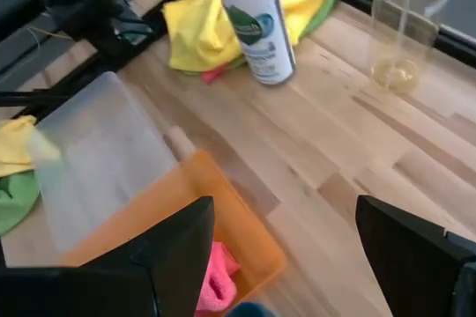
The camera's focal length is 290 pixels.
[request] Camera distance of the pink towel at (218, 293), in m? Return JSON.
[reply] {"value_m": 0.296}
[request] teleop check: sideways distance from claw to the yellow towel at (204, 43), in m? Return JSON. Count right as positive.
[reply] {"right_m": -0.104}
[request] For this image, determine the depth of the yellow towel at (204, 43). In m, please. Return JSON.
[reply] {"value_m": 0.464}
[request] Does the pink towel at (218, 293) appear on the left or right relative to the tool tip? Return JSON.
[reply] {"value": "left"}
